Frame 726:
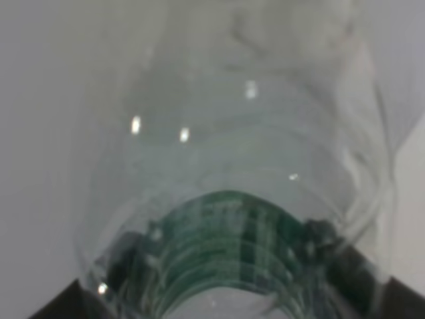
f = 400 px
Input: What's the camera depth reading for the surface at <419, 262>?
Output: 32 centimeters
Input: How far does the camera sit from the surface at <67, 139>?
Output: 30 centimeters
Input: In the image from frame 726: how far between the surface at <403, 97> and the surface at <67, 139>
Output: 29 centimeters
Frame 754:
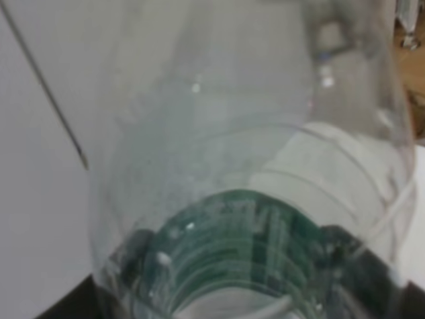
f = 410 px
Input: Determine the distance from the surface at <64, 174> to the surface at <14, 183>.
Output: 4 centimeters
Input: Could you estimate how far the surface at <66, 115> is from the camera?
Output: 32 centimeters
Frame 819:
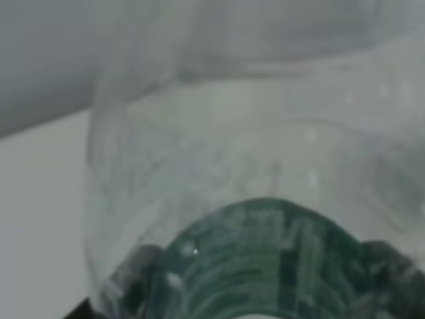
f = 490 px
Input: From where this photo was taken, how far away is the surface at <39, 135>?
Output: 23 centimeters
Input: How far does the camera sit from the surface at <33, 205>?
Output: 19 centimeters
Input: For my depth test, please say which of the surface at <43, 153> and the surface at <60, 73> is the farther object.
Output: the surface at <60, 73>
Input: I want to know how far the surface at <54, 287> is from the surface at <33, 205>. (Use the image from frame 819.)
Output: 4 centimeters
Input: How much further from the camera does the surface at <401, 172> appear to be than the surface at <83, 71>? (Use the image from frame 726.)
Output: 8 centimeters
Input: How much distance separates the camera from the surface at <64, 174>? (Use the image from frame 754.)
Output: 34 centimeters
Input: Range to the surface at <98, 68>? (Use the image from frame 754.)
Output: 31 centimeters
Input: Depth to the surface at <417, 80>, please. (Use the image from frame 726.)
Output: 37 centimeters
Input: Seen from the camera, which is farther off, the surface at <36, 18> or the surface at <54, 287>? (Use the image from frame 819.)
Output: the surface at <36, 18>
